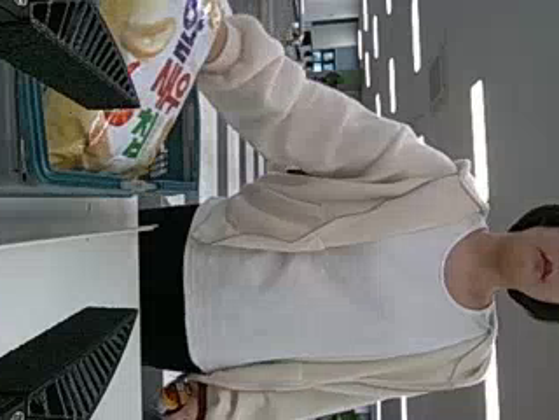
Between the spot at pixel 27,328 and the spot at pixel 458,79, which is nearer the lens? the spot at pixel 27,328
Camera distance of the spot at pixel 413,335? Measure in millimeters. 710 mm
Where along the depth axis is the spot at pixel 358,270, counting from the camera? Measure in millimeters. 687 mm
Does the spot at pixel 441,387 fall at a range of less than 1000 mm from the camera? yes
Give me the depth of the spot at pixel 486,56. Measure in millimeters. 3822 mm
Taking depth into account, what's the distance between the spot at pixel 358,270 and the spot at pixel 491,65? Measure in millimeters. 3902 mm
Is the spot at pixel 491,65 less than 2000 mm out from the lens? no
